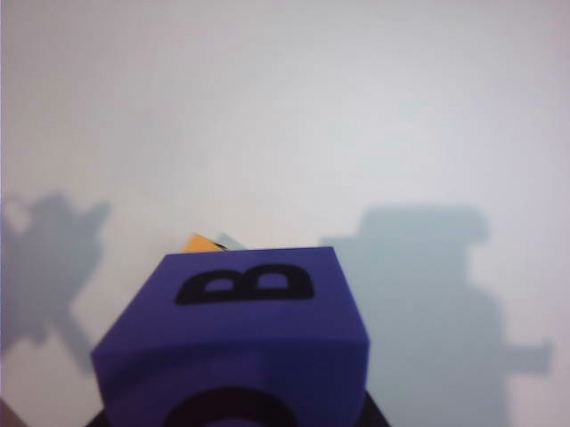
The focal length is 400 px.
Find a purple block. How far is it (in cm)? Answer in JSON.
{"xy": [252, 335], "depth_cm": 8.1}
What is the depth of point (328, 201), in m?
0.325
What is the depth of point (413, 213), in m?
0.306
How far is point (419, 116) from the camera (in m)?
0.319
